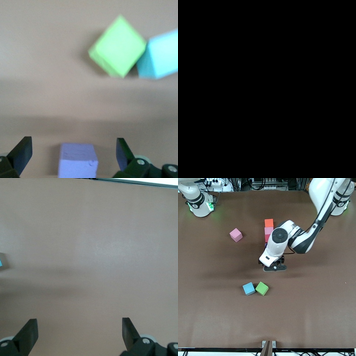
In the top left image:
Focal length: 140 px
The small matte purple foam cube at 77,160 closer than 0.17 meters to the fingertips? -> yes
